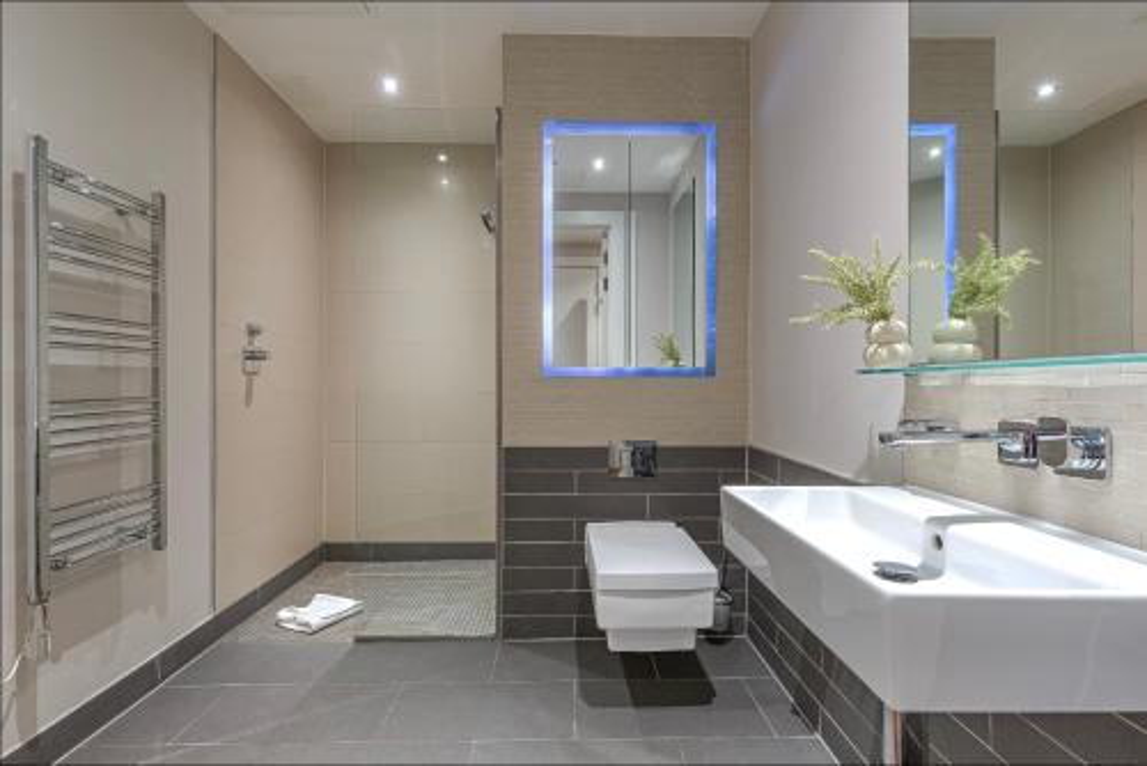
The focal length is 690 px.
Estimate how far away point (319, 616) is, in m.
2.799
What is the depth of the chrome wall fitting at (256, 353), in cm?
281.8
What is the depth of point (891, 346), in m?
1.482
